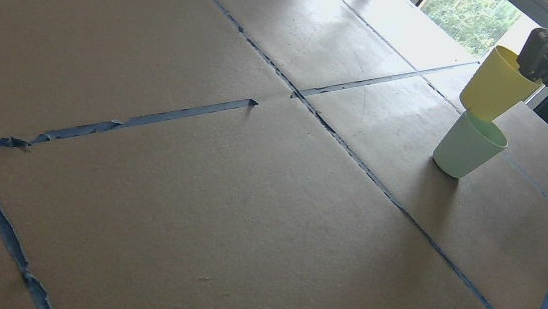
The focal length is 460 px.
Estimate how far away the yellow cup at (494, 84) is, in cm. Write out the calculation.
True size ~ 6.4 cm
Edges: (479, 68), (512, 105)
Size in pixels = sqrt((512 - 479)**2 + (105 - 68)**2) = 50 px
Depth = focal length * true size / size in pixels = 460 * 6.4 / 50 = 58.9 cm
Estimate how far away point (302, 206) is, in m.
0.47
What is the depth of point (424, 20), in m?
1.25
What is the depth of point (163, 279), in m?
0.34
